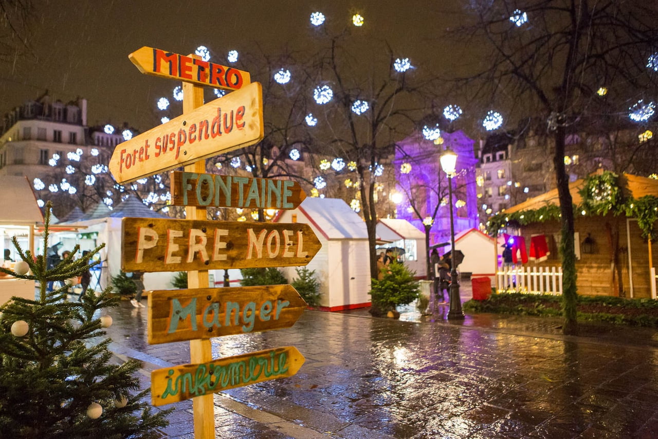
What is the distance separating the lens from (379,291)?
14.3m

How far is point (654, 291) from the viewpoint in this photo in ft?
40.1

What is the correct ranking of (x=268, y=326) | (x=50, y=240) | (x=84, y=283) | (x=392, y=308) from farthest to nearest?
1. (x=50, y=240)
2. (x=84, y=283)
3. (x=392, y=308)
4. (x=268, y=326)

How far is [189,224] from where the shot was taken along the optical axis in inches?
120

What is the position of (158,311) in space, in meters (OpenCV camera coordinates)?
(-0.98, 0.53, 2.87)

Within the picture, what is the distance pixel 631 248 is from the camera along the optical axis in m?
14.0

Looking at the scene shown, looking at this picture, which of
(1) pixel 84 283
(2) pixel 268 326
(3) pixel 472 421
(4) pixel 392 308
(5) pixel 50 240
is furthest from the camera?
(5) pixel 50 240

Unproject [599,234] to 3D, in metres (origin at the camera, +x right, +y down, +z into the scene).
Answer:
(7.96, 0.45, 14.61)

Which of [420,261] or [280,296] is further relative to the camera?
[420,261]

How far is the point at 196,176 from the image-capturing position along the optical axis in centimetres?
312

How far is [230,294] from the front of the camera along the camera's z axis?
3.18 metres

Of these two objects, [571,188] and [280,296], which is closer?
[280,296]

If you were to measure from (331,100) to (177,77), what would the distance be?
12698 mm

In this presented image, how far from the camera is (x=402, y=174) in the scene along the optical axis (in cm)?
3291

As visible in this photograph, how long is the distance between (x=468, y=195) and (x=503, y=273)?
139 feet

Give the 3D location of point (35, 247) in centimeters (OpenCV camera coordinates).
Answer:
(-1443, 137, 2444)

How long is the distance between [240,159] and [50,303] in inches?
831

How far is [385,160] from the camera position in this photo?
113ft

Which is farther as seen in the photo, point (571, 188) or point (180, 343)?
point (571, 188)

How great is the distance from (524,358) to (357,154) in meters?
9.03

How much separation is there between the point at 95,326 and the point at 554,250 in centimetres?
1482

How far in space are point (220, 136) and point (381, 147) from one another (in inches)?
553

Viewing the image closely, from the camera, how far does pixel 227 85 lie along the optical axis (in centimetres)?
365
